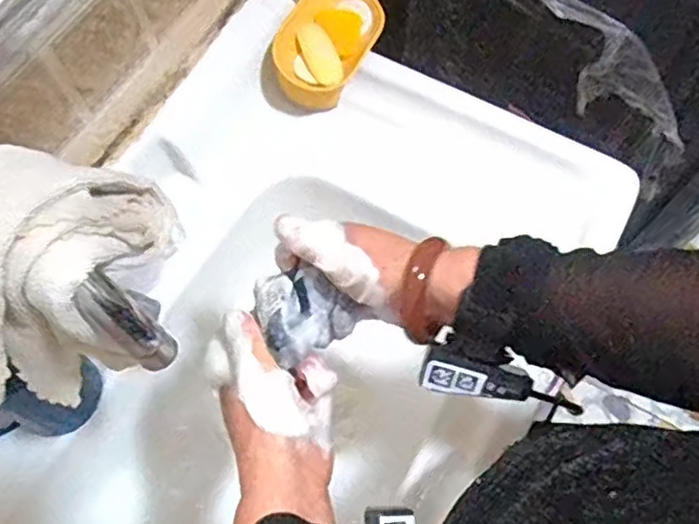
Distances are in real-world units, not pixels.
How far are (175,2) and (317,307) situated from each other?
35.1cm

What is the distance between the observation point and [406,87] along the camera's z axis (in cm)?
71.0

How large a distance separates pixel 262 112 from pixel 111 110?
16.8 cm

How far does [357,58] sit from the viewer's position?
709mm

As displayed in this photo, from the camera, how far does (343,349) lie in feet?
2.426

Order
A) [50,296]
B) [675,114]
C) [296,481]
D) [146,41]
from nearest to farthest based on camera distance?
[50,296] → [296,481] → [146,41] → [675,114]

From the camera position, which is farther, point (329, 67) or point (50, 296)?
point (329, 67)

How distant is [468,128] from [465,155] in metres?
0.029

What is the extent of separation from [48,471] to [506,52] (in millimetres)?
725

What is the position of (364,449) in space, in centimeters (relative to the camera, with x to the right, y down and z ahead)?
(1.6, 19.1, 65.8)

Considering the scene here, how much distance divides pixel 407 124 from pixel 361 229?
0.324 meters

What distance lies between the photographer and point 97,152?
60.6 cm

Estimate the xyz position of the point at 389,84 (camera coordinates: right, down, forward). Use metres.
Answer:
(0.044, -0.196, 0.713)

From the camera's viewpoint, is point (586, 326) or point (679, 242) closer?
point (586, 326)

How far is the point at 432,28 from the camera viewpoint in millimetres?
905

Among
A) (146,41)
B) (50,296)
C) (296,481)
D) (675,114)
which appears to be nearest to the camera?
(50,296)

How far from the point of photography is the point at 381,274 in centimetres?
40.9

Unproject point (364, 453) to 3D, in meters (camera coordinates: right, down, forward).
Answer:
(0.016, 0.194, 0.656)

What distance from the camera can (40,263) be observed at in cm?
30.4

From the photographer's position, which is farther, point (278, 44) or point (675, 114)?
point (675, 114)

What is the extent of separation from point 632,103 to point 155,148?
566 millimetres

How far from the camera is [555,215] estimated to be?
699 millimetres

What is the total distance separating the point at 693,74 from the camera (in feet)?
2.461
